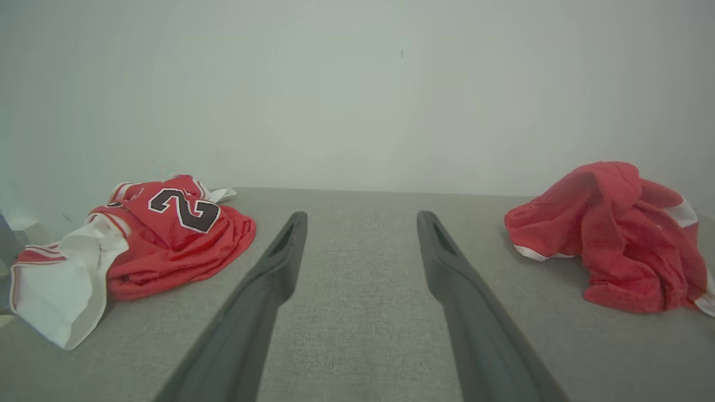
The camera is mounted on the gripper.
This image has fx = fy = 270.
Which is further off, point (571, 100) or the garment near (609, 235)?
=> point (571, 100)
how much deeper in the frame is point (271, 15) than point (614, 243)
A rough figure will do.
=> 0.28m
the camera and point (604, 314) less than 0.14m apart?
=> no
